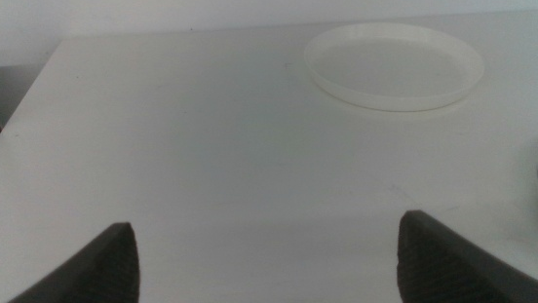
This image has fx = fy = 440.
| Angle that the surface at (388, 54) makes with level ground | 1 deg |
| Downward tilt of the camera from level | 37 deg |
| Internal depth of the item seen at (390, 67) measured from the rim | 13 mm |
